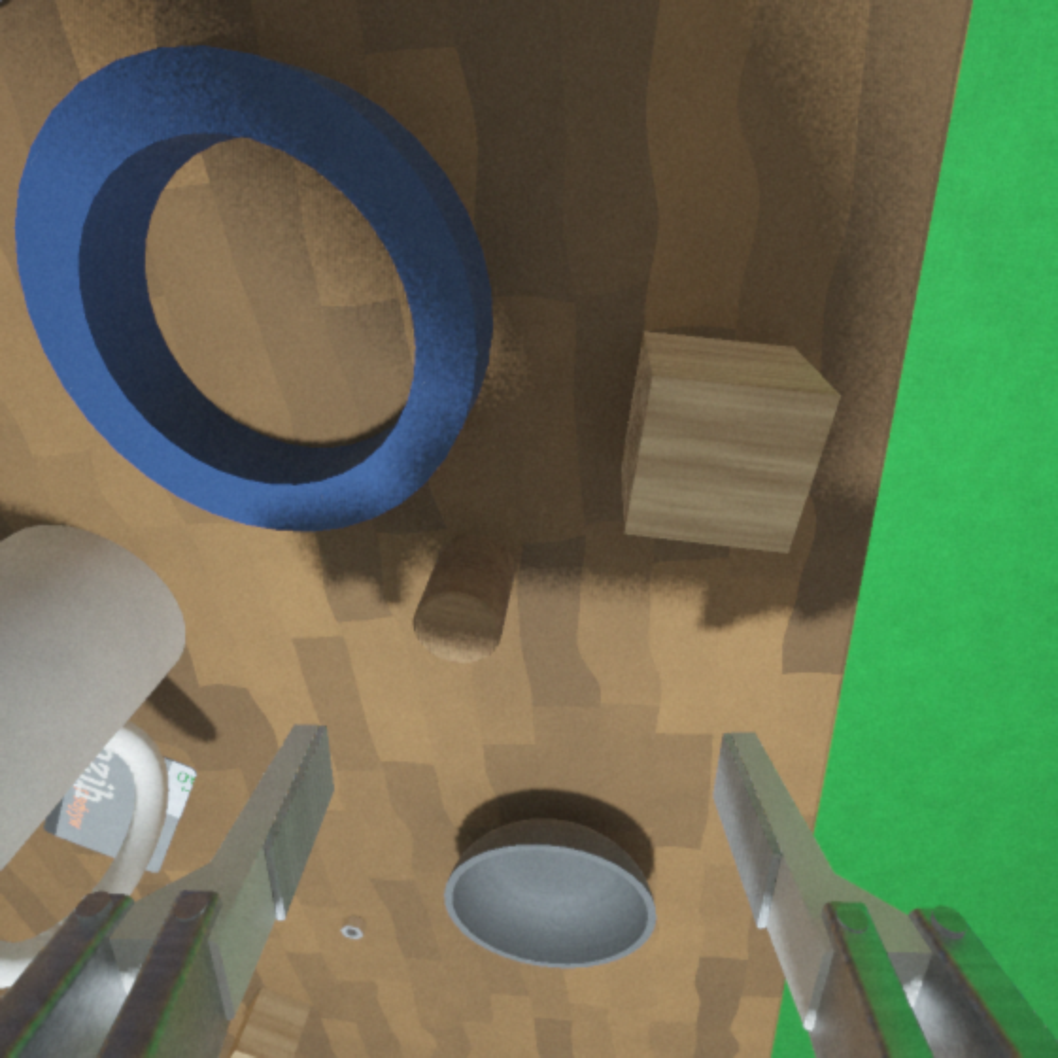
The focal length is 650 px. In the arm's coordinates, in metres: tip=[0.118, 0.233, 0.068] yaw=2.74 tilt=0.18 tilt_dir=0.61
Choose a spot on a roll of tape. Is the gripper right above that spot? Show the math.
Roll of tape: at (119, 337)
Where the gripper would land: (546, 598)
Gap right in the image ≈ -0.105 m
Gap up in the image ≈ 0.079 m
Image right, in the arm's axes = (cos(yaw), sin(yaw)) = (cos(2.74), sin(2.74)) = (-0.920, 0.391)
Image up, in the arm's axes = (-sin(yaw), cos(yaw)) = (-0.391, -0.920)
Move = gap right × image right + gap up × image up = -0.105 × (-0.920, 0.391) + 0.079 × (-0.391, -0.920) = (0.066, -0.114) m
Target = tip + move = (0.118, 0.233) + (0.066, -0.114) = (0.184, 0.119) m
Length of the move = √(0.066² + (-0.114)²) = 0.132 m
Lined up (within 0.02 m)? 0.132 ≥ 0.02, so no
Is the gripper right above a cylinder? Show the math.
Cylinder: at (465, 599)
Where the gripper would land: (546, 598)
Gap right in the image ≈ -0.019 m
Gap up in the image ≈ 0.020 m
Image right, in the arm's axes = (cos(yaw), sin(yaw)) = (cos(2.74), sin(2.74)) = (-0.920, 0.391)
Image up, in the arm's axes = (-sin(yaw), cos(yaw)) = (-0.391, -0.920)
Move = gap right × image right + gap up × image up = -0.019 × (-0.920, 0.391) + 0.020 × (-0.391, -0.920) = (0.010, -0.026) m
Target = tip + move = (0.118, 0.233) + (0.010, -0.026) = (0.128, 0.207) m
Length of the move = √(0.010² + (-0.026)²) = 0.028 m
Lined up (within 0.02 m)? 0.028 ≥ 0.02, so no
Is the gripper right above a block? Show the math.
Block: at (722, 441)
Where the gripper would land: (546, 598)
Gap right in the image ≈ 0.037 m
Gap up in the image ≈ 0.069 m
Image right, in the arm's axes = (cos(yaw), sin(yaw)) = (cos(2.74), sin(2.74)) = (-0.920, 0.391)
Image up, in the arm's axes = (-sin(yaw), cos(yaw)) = (-0.391, -0.920)
Move = gap right × image right + gap up × image up = 0.037 × (-0.920, 0.391) + 0.069 × (-0.391, -0.920) = (-0.061, -0.049) m
Target = tip + move = (0.118, 0.233) + (-0.061, -0.049) = (0.057, 0.184) m
Length of the move = √((-0.061)² + (-0.049)²) = 0.078 m
Lined up (within 0.02 m)? 0.078 ≥ 0.02, so no
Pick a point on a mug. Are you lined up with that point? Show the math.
Mug: at (78, 690)
Where the gripper would land: (546, 598)
Gap right in the image ≈ -0.126 m
Gap up in the image ≈ -0.010 m
Image right, in the arm's axes = (cos(yaw), sin(yaw)) = (cos(2.74), sin(2.74)) = (-0.920, 0.391)
Image up, in the arm's axes = (-sin(yaw), cos(yaw)) = (-0.391, -0.920)
Move = gap right × image right + gap up × image up = -0.126 × (-0.920, 0.391) + (-0.010) × (-0.391, -0.920) = (0.120, -0.040) m
Target = tip + move = (0.118, 0.233) + (0.120, -0.040) = (0.238, 0.193) m
Length of the move = √(0.120² + (-0.040)²) = 0.126 m
Lined up (within 0.02 m)? 0.126 ≥ 0.02, so no
